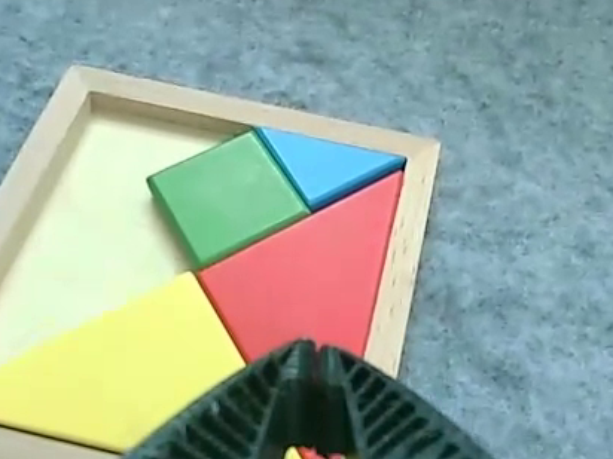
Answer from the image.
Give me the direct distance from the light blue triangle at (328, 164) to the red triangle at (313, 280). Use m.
About 0.038 metres.
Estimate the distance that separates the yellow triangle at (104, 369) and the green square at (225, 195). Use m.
About 0.057 metres.
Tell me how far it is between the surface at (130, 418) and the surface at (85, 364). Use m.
About 0.018 metres.
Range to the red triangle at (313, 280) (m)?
About 0.181 metres.
